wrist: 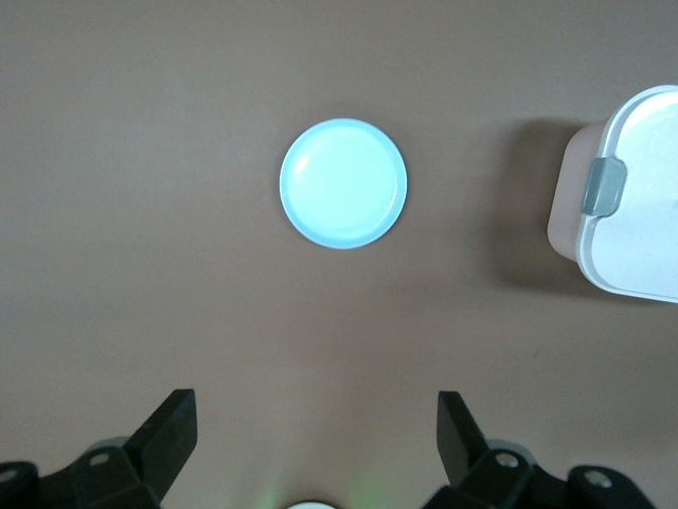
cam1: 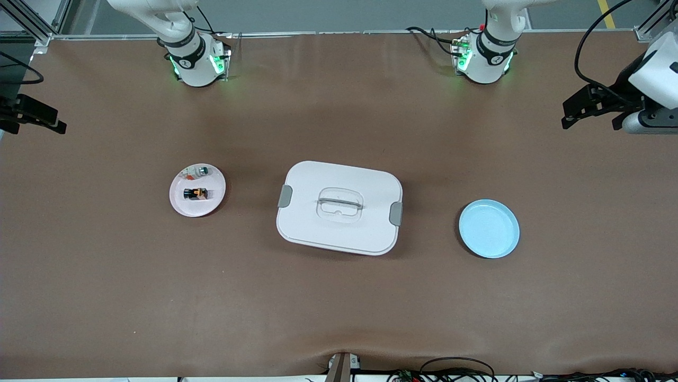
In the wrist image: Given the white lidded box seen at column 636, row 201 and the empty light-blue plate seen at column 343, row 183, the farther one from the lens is the empty light-blue plate.
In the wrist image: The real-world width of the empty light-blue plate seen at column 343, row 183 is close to 18.7 cm.
